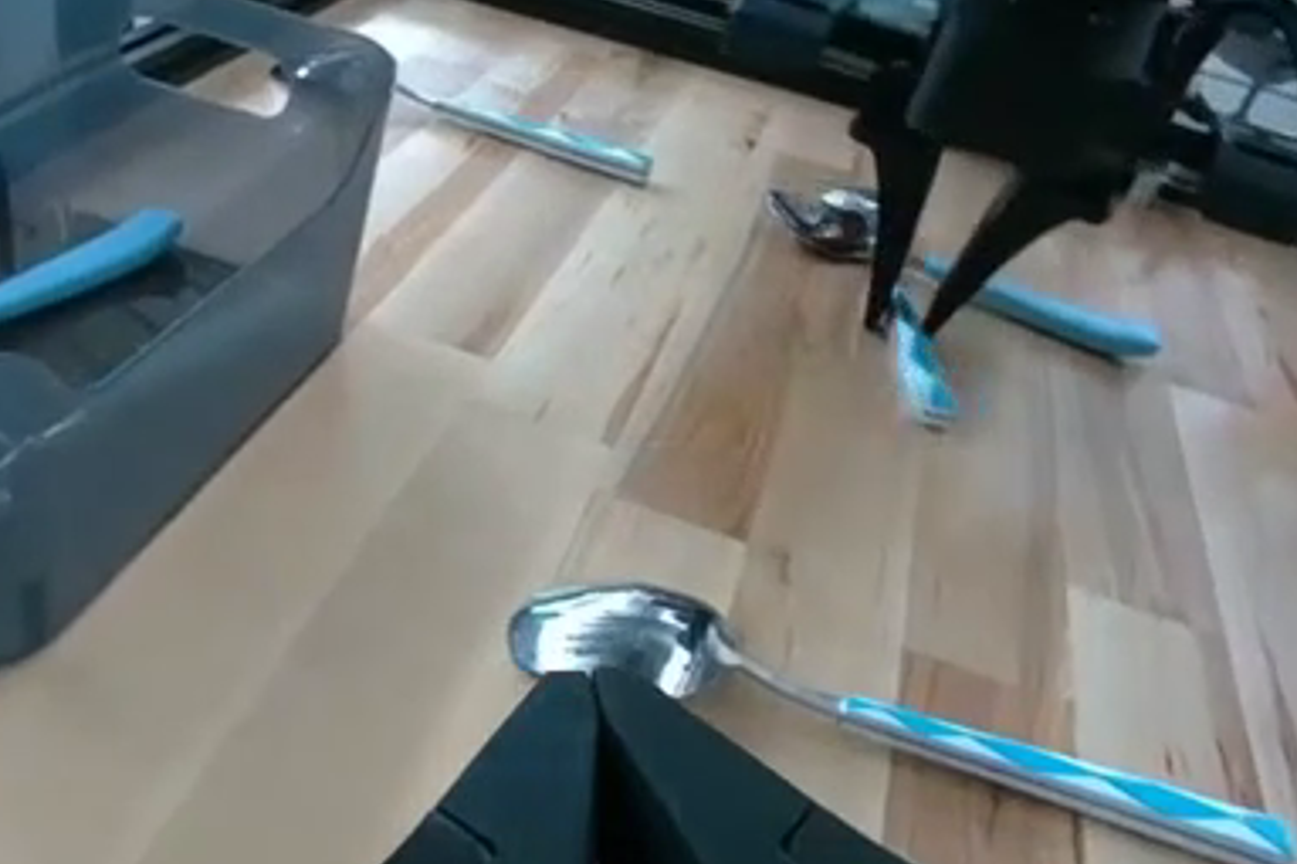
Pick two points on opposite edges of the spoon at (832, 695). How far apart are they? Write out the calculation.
Physical size: about 17.4 cm
Edge pixels: (524, 610), (1281, 820)
Size in the image = sqrt((1281 - 524)^2 + (820 - 610)^2) = 786 px
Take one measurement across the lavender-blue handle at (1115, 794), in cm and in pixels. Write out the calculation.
Physical size: about 10.0 cm
Edge pixels: (842, 703), (1295, 855)
Size in the image = sqrt((1295 - 842)^2 + (855 - 703)^2) = 478 px
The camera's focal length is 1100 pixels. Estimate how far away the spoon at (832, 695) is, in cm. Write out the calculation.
Distance from the camera = focal length * physical size / size in the image = 1100 * 17.4 / 786 = 24.4 cm
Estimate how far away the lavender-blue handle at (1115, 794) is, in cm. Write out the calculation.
Distance from the camera = focal length * physical size / size in the image = 1100 * 10.0 / 478 = 23.0 cm
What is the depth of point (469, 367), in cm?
33.9
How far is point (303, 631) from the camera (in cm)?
24.9
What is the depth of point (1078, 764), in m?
0.24
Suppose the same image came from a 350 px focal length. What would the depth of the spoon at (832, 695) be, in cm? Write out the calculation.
Distance from the camera = focal length * physical size / size in the image = 350 * 17.4 / 786 = 7.7 cm
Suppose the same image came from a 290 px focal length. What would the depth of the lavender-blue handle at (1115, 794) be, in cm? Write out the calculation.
Distance from the camera = focal length * physical size / size in the image = 290 * 10.0 / 478 = 6.1 cm
